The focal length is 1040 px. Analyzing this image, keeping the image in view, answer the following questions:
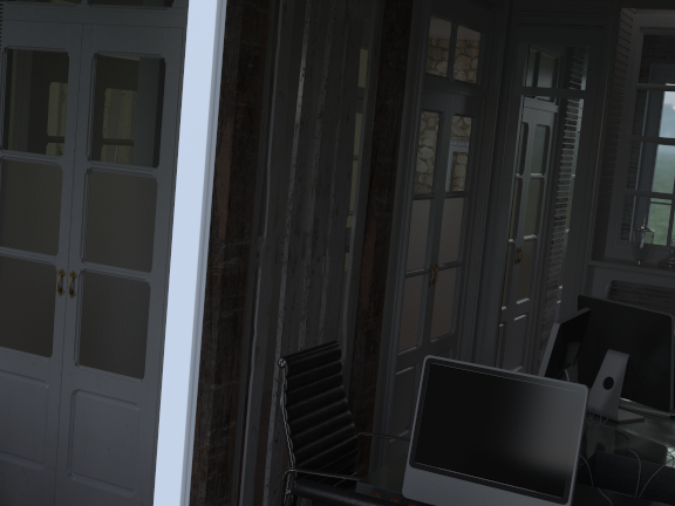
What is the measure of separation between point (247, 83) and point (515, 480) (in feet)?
5.64

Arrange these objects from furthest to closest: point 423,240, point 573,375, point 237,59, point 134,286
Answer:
point 423,240, point 134,286, point 573,375, point 237,59

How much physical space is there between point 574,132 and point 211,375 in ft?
15.6

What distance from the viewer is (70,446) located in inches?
178

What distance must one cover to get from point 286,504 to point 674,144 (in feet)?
11.8

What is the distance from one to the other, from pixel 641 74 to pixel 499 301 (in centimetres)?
160

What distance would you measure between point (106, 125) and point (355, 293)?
1.39 m

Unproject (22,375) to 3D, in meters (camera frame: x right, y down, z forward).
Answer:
(-1.40, 0.54, 4.63)

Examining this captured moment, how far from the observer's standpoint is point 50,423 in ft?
15.0

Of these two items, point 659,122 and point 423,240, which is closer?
point 423,240

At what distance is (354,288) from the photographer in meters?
4.86

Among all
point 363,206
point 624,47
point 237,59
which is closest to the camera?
point 237,59

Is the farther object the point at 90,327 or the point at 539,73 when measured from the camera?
the point at 539,73

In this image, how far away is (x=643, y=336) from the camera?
428 cm

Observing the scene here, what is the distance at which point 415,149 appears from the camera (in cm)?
511

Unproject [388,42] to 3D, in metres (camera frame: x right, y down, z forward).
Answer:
(0.24, -0.97, 4.79)

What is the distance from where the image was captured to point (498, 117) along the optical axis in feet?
20.4

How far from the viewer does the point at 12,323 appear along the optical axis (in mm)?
4643

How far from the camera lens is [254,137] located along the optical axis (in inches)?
151

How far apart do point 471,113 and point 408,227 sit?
110 cm

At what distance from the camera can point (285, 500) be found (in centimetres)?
368

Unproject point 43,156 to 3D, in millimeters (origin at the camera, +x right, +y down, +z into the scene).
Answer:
(-1267, -418, 4486)

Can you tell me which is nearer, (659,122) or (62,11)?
(62,11)
